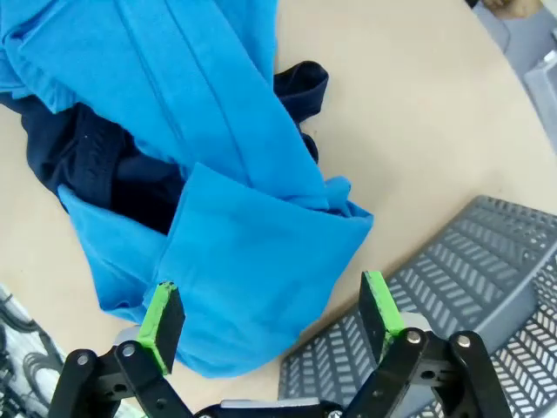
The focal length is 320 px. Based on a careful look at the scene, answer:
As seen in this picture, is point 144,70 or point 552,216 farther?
point 552,216

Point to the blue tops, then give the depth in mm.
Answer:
(225,156), 146 mm

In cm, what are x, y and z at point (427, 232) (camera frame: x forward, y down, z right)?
(27.1, 1.5, 13.7)

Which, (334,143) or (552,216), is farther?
(334,143)

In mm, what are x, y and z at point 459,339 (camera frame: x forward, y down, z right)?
(87, 40, 59)

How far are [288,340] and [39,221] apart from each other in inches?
10.78

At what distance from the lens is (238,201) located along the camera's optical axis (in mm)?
149

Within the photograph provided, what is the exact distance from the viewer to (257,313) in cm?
19.8

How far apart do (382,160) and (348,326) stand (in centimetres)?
14.7

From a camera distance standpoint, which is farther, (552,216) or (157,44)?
(552,216)

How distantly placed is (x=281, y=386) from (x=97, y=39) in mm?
299

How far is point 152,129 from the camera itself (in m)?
0.137

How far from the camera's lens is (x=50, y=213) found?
0.862 feet

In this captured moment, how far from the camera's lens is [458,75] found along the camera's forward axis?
0.768 ft

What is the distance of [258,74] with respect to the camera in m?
0.140

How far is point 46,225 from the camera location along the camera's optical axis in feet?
0.873

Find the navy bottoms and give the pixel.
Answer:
(104, 156)

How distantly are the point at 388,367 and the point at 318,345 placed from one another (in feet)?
0.705

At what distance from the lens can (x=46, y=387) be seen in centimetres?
51.4
